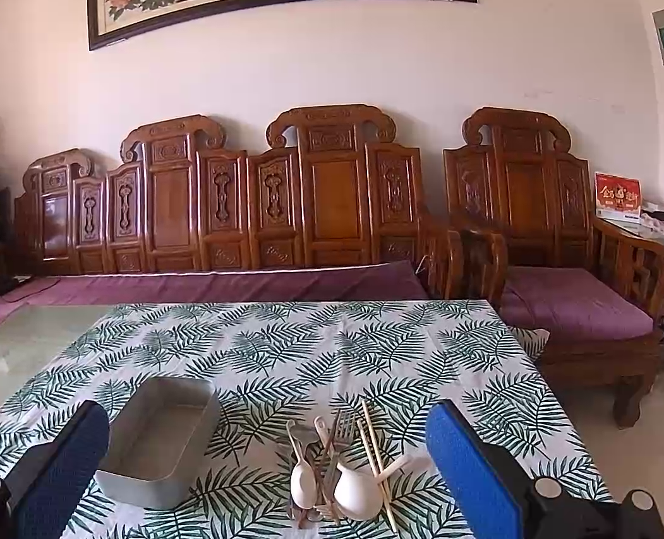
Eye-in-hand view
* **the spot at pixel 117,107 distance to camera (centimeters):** 154
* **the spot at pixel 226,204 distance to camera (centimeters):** 157
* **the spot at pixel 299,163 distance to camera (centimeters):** 154
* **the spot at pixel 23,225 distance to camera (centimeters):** 165
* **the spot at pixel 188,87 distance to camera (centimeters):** 152
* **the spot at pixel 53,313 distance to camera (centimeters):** 90
